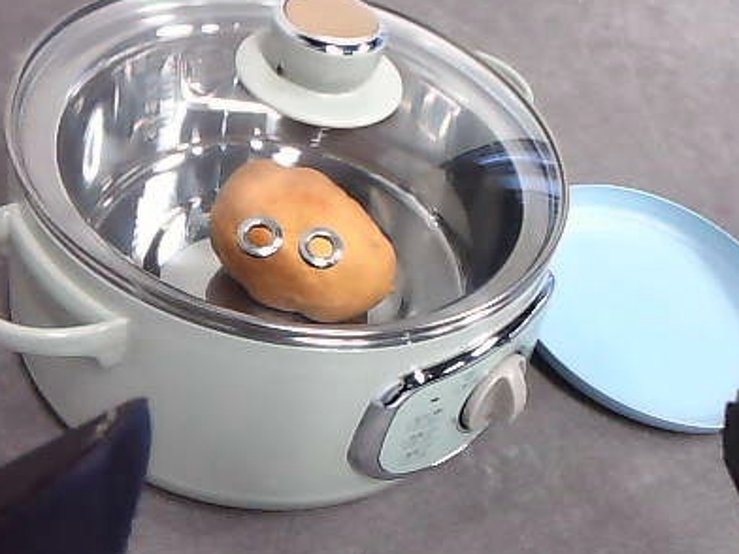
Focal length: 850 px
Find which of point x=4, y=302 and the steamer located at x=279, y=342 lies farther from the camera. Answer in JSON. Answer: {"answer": "point x=4, y=302"}
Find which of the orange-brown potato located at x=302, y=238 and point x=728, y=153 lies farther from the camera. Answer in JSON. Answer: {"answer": "point x=728, y=153"}
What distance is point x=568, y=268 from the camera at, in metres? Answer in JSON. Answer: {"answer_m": 0.550}
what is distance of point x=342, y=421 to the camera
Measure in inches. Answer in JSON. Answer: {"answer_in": 13.1}
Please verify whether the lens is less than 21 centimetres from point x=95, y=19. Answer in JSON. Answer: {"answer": false}
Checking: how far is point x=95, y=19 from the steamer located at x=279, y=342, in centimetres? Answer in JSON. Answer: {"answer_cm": 19.3}
